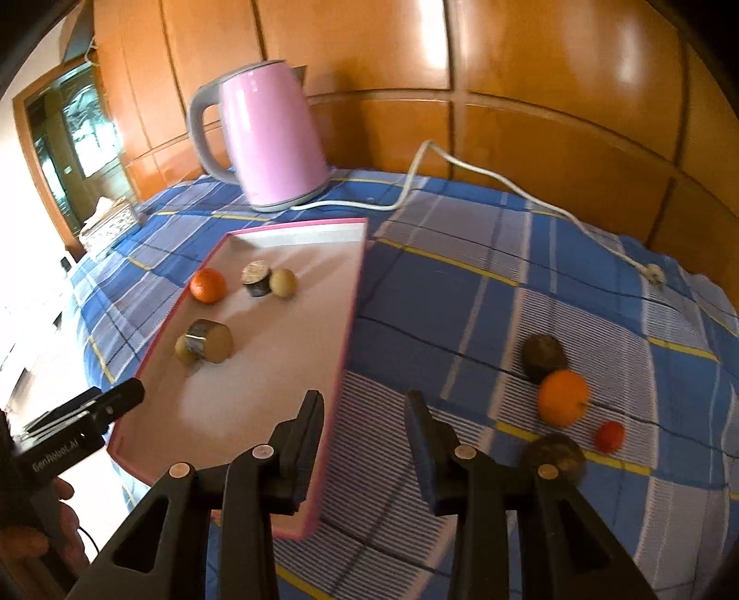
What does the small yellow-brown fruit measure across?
28 millimeters.
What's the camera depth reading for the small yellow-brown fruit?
259 millimeters.
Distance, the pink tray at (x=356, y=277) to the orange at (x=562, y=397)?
183 millimeters.
